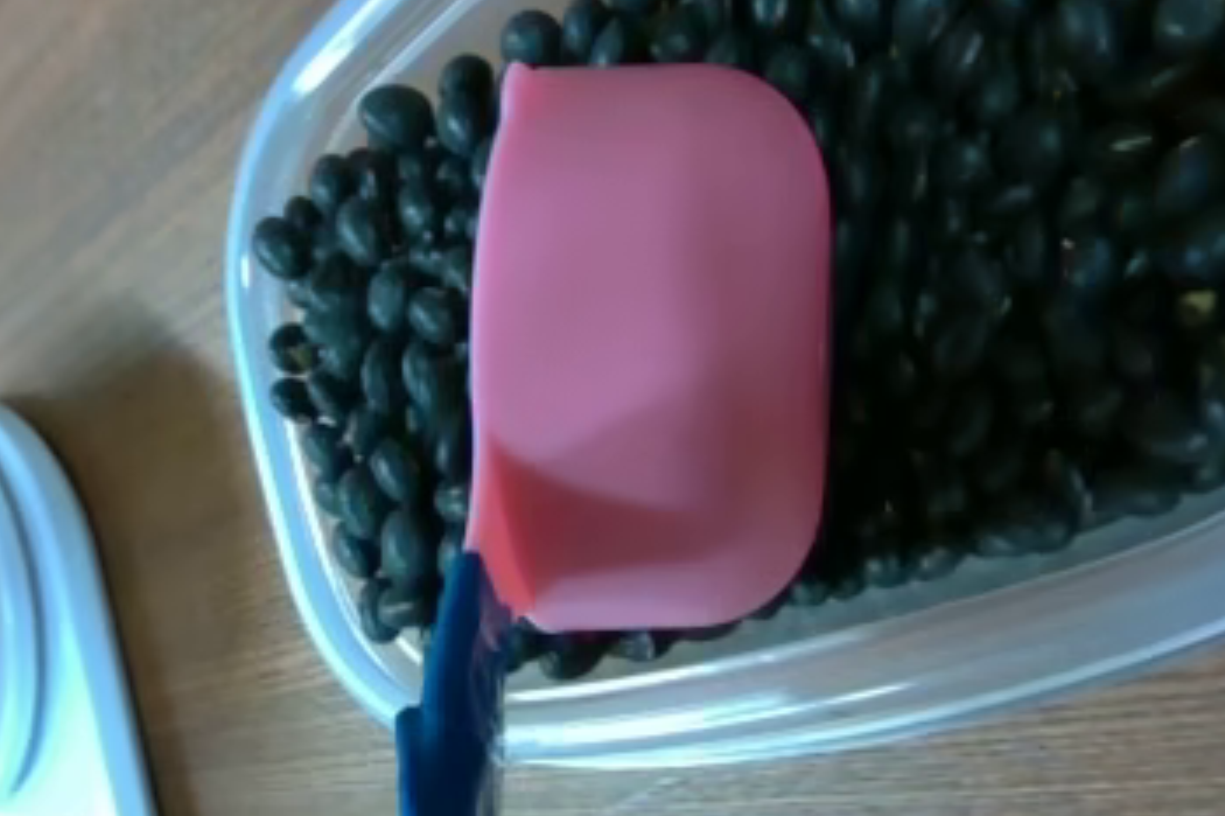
(1) Estimate the physical length of the scoop near column 656, row 211 from the picture.
Solution: 66 millimetres
(2) To pick up the scoop near column 656, row 211, how wide is it across?
Solution: 41 millimetres
